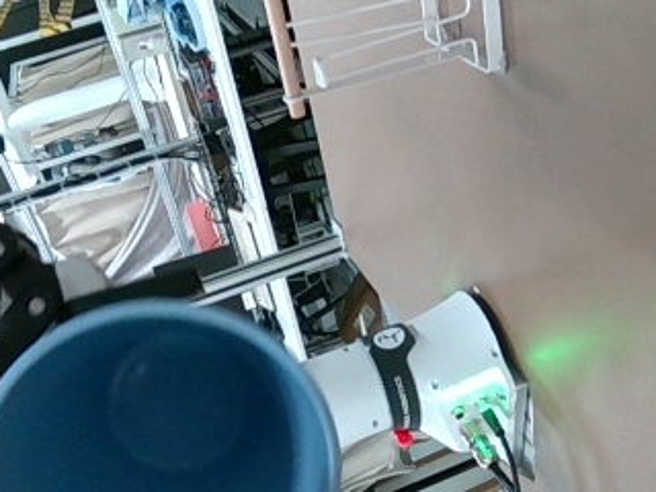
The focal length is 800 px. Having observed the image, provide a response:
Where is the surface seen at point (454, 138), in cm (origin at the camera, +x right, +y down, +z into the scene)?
(13.8, -11.5, 89.5)

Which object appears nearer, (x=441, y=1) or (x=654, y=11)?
(x=654, y=11)

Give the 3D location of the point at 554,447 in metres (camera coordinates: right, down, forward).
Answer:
(0.255, 0.227, 0.872)

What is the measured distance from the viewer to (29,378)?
18.0 centimetres

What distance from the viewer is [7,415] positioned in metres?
0.177

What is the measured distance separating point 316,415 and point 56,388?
0.065 m

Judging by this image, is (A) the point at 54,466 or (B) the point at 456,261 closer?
(A) the point at 54,466

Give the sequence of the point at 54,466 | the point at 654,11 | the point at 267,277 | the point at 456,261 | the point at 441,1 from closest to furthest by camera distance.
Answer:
1. the point at 54,466
2. the point at 654,11
3. the point at 441,1
4. the point at 456,261
5. the point at 267,277

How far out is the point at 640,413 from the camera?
0.665 metres

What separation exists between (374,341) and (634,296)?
372 mm

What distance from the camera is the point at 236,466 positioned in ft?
0.678

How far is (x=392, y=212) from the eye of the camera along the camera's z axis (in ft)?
4.020

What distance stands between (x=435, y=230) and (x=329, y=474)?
0.886 m

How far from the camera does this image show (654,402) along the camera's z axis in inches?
25.12

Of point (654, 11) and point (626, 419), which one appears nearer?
point (654, 11)

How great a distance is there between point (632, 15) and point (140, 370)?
449mm

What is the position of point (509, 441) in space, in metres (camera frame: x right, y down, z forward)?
(0.224, 0.242, 0.959)

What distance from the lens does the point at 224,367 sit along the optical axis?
213 mm

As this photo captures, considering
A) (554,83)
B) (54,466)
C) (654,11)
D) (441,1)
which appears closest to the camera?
(54,466)

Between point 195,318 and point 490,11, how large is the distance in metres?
0.595

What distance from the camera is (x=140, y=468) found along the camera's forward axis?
0.205m

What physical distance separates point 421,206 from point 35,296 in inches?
34.14

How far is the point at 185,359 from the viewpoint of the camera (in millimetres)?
209
